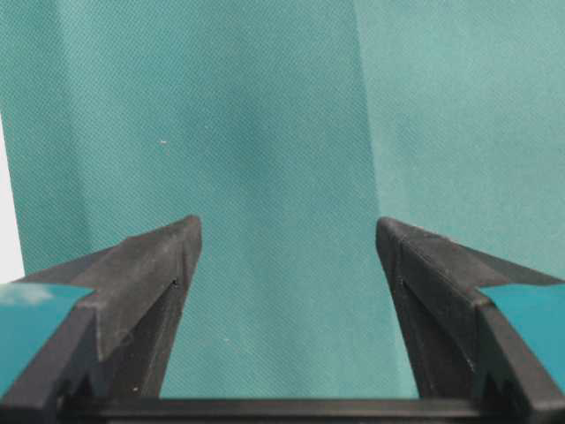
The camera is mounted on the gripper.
does pixel x=386, y=350 sit closer to the lens than pixel x=494, y=378 does
(A) Yes
(B) No
B

does pixel x=526, y=338 sit closer to the lens than pixel x=41, y=223 does
(A) Yes
(B) No
A

what depth is pixel x=258, y=31 at
(A) 0.234 m
(B) 0.111 m
(C) 0.491 m
(D) 1.031 m
A

What's the depth of pixel x=242, y=207 in this frame?
(A) 0.400 m
(B) 0.236 m
B

please estimate depth for pixel x=505, y=111
(A) 0.338 m
(B) 0.234 m
B

How far is pixel x=41, y=223 located from pixel x=494, y=378?
(A) 0.096 m
(B) 0.200 m
(C) 0.047 m
B

